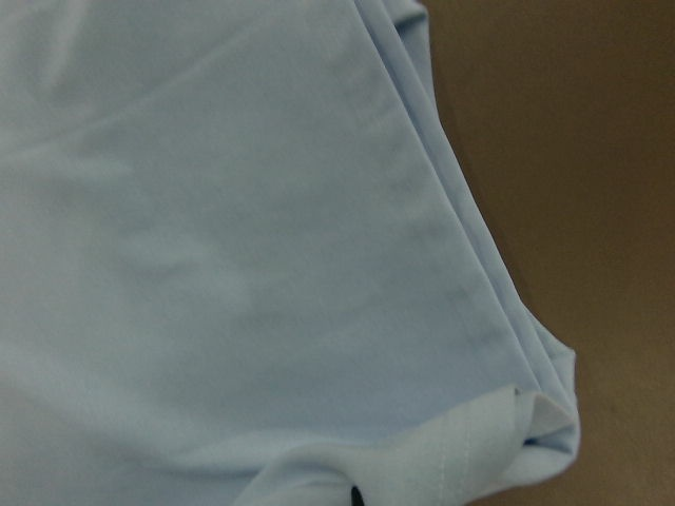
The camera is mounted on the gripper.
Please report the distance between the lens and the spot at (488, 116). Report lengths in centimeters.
Close to 21.9 centimetres.
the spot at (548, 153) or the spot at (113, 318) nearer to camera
That's the spot at (548, 153).
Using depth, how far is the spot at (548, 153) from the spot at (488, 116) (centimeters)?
~3.1 centimetres
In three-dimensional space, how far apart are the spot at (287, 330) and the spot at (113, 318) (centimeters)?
That's roughly 9.4 centimetres.
